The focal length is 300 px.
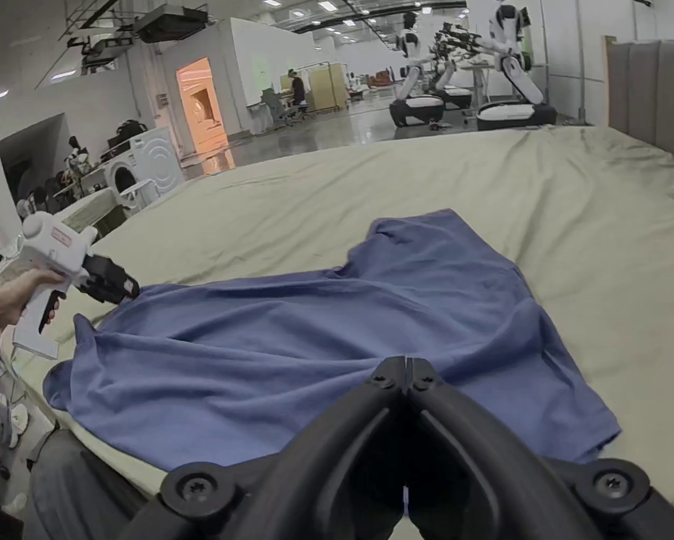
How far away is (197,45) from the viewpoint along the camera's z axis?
5811mm

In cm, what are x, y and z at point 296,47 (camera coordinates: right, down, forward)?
(-141.4, -599.0, 682.0)

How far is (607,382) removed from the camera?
6.65 inches

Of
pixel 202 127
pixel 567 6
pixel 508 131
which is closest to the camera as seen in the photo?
pixel 508 131

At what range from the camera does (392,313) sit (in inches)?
12.23

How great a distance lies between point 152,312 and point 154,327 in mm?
46

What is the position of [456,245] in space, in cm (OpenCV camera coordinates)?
(15.7, -3.1, 37.7)

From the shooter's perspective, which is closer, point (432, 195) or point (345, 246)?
point (345, 246)

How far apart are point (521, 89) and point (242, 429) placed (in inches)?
112.74

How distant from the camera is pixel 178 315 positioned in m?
0.41

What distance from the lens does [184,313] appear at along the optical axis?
407mm

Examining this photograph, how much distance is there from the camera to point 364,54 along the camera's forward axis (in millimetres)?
6557

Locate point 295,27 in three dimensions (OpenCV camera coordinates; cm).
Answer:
(-151.1, -654.4, 656.8)

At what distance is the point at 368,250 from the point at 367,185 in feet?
0.97

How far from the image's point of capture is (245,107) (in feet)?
21.75

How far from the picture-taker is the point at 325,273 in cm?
40.5

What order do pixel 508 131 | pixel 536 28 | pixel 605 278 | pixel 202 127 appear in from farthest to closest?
pixel 202 127
pixel 536 28
pixel 508 131
pixel 605 278

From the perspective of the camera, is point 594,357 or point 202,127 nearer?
point 594,357

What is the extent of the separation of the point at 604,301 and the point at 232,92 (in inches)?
321.60

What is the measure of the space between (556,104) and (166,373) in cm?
448.4

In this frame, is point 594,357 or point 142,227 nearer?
point 594,357

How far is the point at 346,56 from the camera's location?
6.71 meters

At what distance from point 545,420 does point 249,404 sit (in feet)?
0.77
